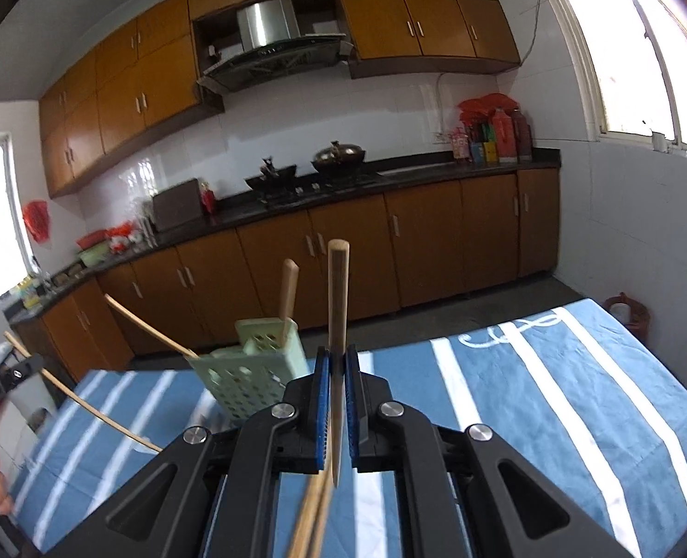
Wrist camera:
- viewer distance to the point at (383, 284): 1.53 meters
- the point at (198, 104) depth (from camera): 1.26 meters
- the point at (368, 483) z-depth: 0.25 meters
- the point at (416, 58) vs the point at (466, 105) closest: the point at (416, 58)
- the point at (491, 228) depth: 1.42 meters
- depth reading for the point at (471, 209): 1.38 meters
